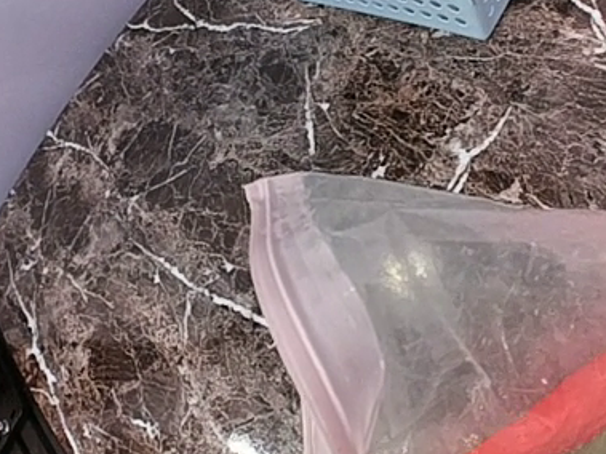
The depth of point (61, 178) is 21.8 in.
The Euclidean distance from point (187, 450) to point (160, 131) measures 11.2 in.
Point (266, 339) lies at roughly 14.0 in from the camera.
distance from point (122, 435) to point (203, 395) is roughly 3.4 in
